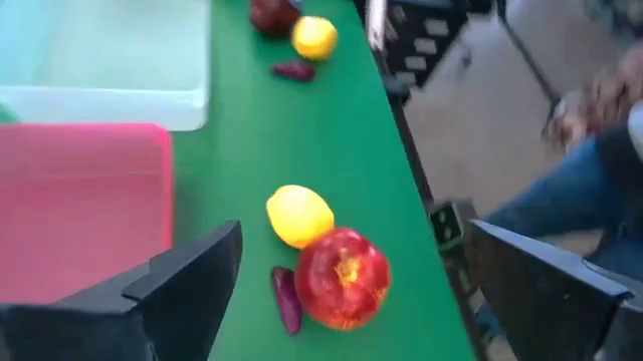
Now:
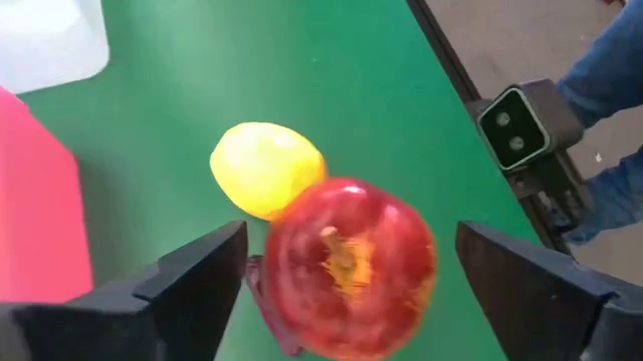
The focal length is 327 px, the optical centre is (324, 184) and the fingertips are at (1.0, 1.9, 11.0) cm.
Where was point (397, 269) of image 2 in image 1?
[370, 279]
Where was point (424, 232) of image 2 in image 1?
[386, 265]
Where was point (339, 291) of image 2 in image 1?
[340, 283]
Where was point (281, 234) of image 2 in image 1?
[313, 250]
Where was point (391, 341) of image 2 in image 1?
[360, 315]
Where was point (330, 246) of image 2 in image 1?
[342, 258]
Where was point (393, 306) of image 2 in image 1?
[365, 296]
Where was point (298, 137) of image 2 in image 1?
[321, 200]
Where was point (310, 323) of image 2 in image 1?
[322, 297]
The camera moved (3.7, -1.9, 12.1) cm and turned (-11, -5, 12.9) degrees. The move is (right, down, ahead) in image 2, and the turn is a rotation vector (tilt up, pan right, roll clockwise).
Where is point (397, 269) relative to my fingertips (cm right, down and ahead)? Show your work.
Match in image 1: (370, 279)
Lens distortion: small
Without the rotation = (370, 279) rotated by (11, 5, -12.9) degrees = (410, 200)
Parallax in y = 200 - 269 = -69 px
Pixels from centre = 200 - 184 = 16 px
Depth = (focal length × move down - pixels from centre × move ahead) / parallax = (327 × (-1.9) - 16 × 12.1) / (-69) = (-621.3 - 193.6) / (-69) = -814.9 / (-69) = 11.8 cm
Right of the camera = (x - centre x) × depth / focal length = (397 - 324) × 11.8 / 327 = 2.6 cm
Down from the camera = (y - centre y) × depth / focal length = (269 - 184) × 11.8 / 327 = 3.1 cm
From the fingertips = (right, down, depth) - fingertips = (2.6, 3.1, 11.8) - (1.0, 1.9, 11.0) = (1.6, 1.2, 0.8) cm
If I closed now, would that point be between the fingertips? maybe
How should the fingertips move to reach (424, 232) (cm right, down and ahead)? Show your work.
Match in image 1: (386, 265)
Lens distortion: small
Without the rotation = (386, 265) rotated by (11, 5, -12.9) degrees = (424, 183)
Parallax in y = 183 - 232 = -49 px
Pixels from centre = 183 - 184 = -1 px
Depth = (focal length × move down - pixels from centre × move ahead) / parallax = (327 × (-1.9) - (-1) × 12.1) / (-49) = (-621.3 - (-12.1)) / (-49) = -609.2 / (-49) = 12.4 cm
Right of the camera = (x - centre x) × depth / focal length = (424 - 324) × 12.4 / 327 = 3.8 cm
Down from the camera = (y - centre y) × depth / focal length = (232 - 184) × 12.4 / 327 = 1.8 cm
From the fingertips = (right, down, depth) - fingertips = (3.8, 1.8, 12.4) - (1.0, 1.9, 11.0) = (2.8, -0.1, 1.4) cm
If I closed now, would that point be between the fingertips? maybe
